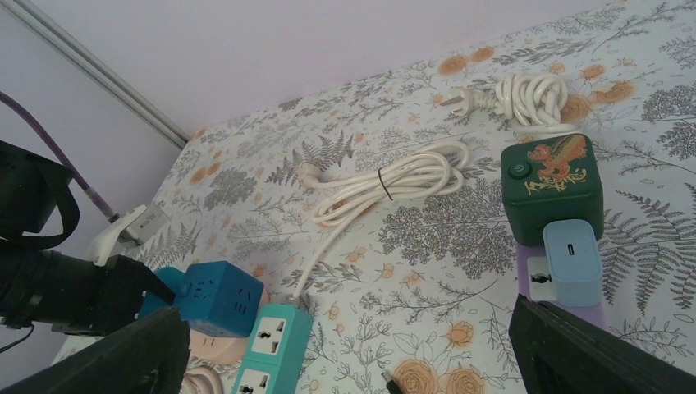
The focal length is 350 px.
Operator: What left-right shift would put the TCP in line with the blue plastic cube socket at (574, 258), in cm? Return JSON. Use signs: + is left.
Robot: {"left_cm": -13}
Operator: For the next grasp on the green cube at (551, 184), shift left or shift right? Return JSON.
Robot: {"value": "right"}
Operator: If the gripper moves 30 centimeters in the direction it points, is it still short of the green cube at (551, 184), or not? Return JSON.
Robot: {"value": false}
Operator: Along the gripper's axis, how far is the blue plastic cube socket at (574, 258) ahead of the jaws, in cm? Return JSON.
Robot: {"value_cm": 11}
